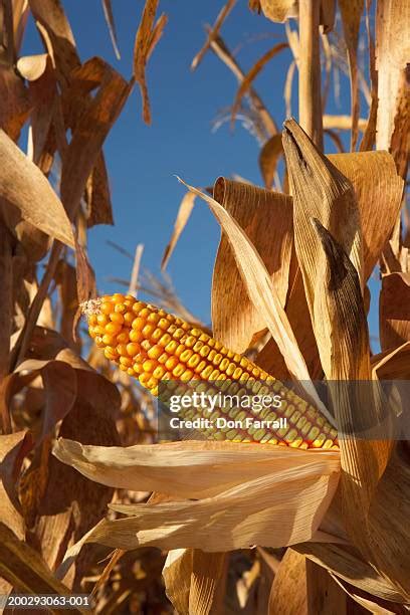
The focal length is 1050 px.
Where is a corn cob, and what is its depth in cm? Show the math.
Position in the image: (199, 366)
Edges: (82, 305), (336, 446)
Span in pixels = sqrt((336 - 82)^2 + (446 - 305)^2) = 291 px
True span ≈ 17.5 cm
Distance from the camera = focal length * true span / span in pixels = 1050 * 17.5 / 291 = 63.1 cm
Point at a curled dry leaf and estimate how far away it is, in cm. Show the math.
Position in the image: (219, 510)
Edges: (54, 452), (332, 496)
Span in pixels = sqrt((332 - 54)^2 + (496 - 452)^2) = 281 px
True span ≈ 15.6 cm
Distance from the camera = focal length * true span / span in pixels = 1050 * 15.6 / 281 = 58.3 cm
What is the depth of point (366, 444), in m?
0.59
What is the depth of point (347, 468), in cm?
59.2
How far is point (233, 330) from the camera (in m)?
0.75
